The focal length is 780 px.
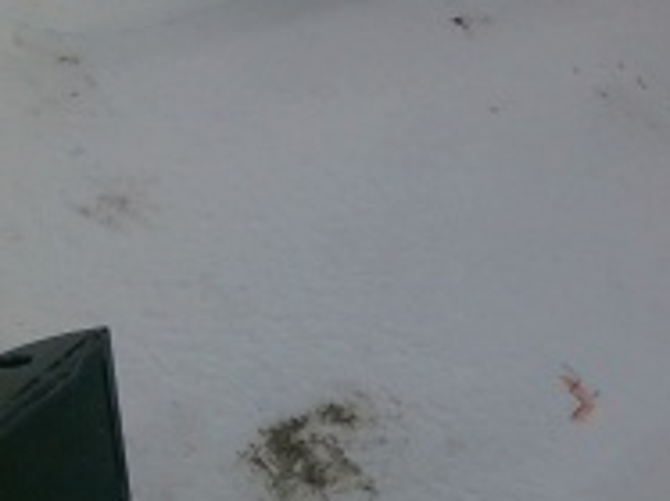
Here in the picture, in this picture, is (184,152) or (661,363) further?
(184,152)

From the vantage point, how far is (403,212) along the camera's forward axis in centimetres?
18.5

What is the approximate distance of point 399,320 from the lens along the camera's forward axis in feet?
0.533

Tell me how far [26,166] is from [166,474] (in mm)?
85

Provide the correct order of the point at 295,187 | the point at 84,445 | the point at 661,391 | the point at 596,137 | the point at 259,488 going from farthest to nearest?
the point at 596,137, the point at 295,187, the point at 661,391, the point at 259,488, the point at 84,445

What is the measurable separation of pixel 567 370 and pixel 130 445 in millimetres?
87

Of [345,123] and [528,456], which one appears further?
[345,123]

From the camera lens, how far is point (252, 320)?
159 millimetres

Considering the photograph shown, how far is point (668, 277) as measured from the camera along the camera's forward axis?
0.591 feet

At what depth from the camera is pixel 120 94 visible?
0.204m

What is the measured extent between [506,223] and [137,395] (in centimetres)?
9.4

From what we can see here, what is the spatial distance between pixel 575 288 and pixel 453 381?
4.2 centimetres

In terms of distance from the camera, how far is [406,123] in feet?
0.686

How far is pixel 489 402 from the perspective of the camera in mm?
150

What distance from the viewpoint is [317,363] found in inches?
6.02

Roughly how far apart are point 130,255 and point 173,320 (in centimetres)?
2.0

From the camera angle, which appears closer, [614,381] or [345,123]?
[614,381]

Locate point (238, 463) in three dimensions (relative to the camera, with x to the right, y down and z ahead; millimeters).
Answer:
(-17, 38, 137)

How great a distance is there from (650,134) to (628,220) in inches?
1.58

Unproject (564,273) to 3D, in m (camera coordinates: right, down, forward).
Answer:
(0.054, 0.005, 0.177)

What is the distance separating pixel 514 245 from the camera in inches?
7.15

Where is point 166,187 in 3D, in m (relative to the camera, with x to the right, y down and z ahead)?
(-0.038, -0.014, 0.183)

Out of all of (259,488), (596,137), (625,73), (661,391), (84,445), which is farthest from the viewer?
(625,73)
